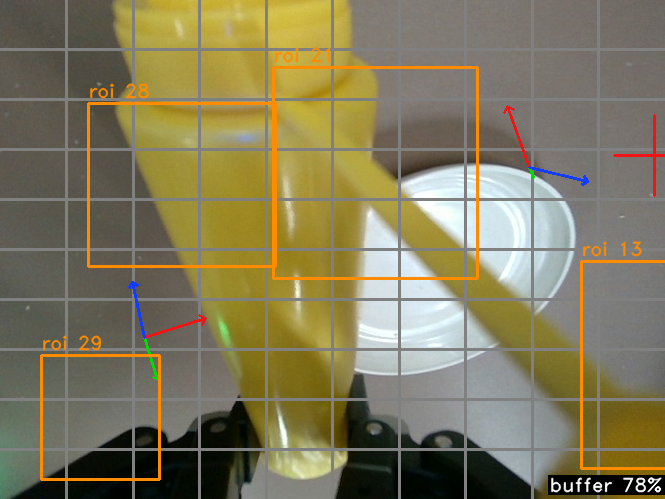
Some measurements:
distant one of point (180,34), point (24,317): point (24,317)
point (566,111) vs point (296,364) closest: point (296,364)
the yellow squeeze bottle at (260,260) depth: 8.9 cm
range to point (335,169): 8.6 cm
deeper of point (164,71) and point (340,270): point (340,270)
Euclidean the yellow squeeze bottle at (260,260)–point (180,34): 4.6 cm
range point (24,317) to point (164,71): 28.4 cm
